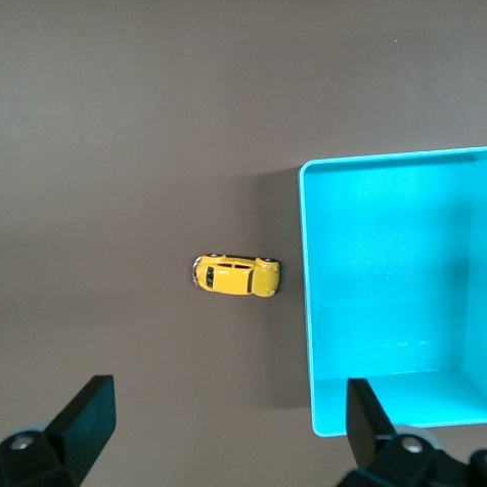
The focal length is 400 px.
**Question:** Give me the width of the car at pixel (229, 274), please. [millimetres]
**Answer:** 48 mm

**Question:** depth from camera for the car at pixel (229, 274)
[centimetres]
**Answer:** 48.0 cm

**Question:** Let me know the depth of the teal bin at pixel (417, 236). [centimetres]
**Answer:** 51.2 cm

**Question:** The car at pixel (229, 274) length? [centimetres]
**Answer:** 10.8 cm

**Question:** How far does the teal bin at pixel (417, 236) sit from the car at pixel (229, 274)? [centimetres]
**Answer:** 24.8 cm

